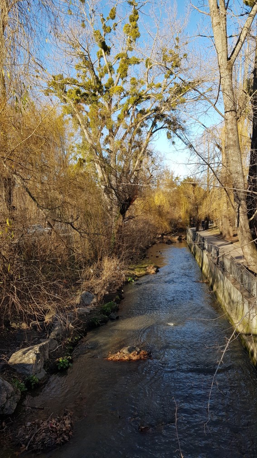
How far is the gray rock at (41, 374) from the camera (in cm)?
597.3
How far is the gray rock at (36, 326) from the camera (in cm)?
749.6
